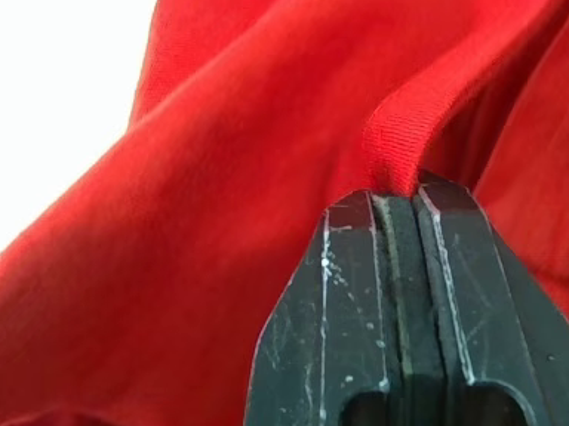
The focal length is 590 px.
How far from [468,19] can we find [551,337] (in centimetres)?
7.0

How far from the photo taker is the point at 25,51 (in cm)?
16.3

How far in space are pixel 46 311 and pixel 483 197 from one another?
0.069 meters

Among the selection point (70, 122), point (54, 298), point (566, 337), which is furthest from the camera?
point (70, 122)

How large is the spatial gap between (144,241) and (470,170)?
0.182ft

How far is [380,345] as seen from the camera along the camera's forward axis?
5.9cm

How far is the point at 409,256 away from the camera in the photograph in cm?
7.1

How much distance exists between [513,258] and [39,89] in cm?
13.2

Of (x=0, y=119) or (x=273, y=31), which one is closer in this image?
(x=273, y=31)

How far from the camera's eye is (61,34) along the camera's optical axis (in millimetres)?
162

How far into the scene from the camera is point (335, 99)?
0.344 feet

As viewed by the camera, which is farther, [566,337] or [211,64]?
[211,64]

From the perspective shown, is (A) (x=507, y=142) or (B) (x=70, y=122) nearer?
(A) (x=507, y=142)

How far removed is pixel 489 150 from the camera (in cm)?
10.0

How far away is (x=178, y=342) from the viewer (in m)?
0.092

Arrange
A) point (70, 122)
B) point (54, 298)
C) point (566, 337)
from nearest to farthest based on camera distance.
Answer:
1. point (566, 337)
2. point (54, 298)
3. point (70, 122)

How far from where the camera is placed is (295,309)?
65 millimetres

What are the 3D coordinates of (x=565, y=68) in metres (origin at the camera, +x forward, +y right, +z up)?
(0.100, 0.051, 0.026)

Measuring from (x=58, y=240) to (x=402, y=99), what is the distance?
5.7 cm

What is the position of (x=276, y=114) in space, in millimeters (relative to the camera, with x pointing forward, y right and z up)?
(101, -1, 17)

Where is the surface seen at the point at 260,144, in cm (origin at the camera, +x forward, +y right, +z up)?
(9.9, -0.4, 1.2)

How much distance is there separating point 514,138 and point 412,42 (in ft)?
0.087

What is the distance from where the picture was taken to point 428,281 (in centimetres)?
6.8
